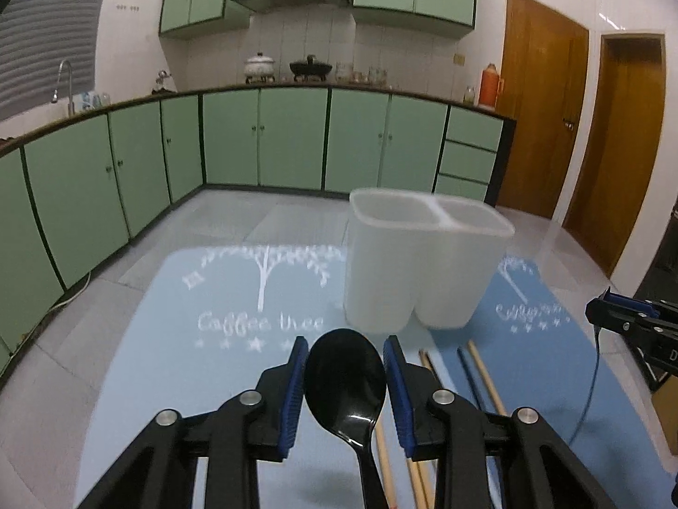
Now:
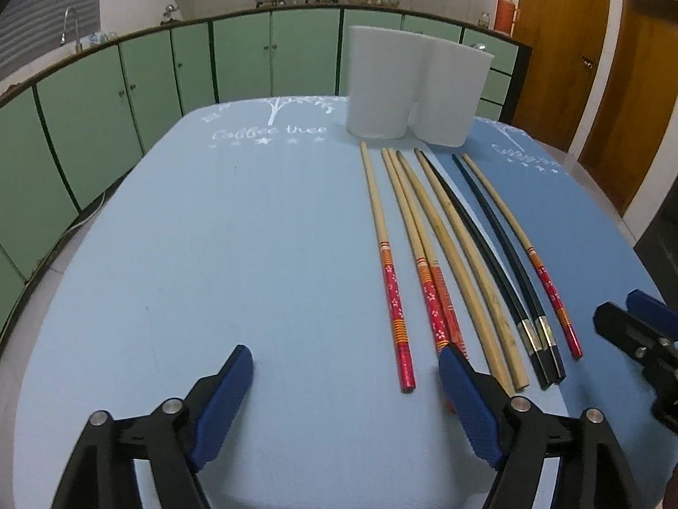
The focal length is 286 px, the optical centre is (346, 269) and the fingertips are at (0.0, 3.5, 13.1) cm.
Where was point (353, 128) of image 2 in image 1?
[353, 323]
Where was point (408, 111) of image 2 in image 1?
[414, 302]
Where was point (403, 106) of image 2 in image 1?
[410, 301]
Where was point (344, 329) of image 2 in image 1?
out of view
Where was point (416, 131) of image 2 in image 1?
[420, 314]
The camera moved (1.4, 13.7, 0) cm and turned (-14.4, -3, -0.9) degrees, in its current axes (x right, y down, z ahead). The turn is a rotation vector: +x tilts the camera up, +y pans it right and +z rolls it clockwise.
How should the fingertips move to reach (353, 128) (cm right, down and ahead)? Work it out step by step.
In image 1: (353, 323)
Lens distortion: too large to triangulate
Estimated depth ≈ 28.4 cm
Right of the camera ≈ 0.8 cm
Down from the camera ≈ -15.4 cm
From the fingertips = (right, down, depth) - fingertips = (0.8, -15.4, 28.4) - (0.0, 3.5, 13.1) = (0.8, -18.9, 15.3) cm
Between the fingers? no
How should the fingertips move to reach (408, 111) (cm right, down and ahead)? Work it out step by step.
In image 1: (414, 302)
Lens distortion: too large to triangulate
Estimated depth ≈ 27.1 cm
Right of the camera ≈ 6.8 cm
Down from the camera ≈ -17.2 cm
From the fingertips = (right, down, depth) - fingertips = (6.8, -17.2, 27.1) - (0.0, 3.5, 13.1) = (6.8, -20.7, 14.0) cm
Between the fingers? no
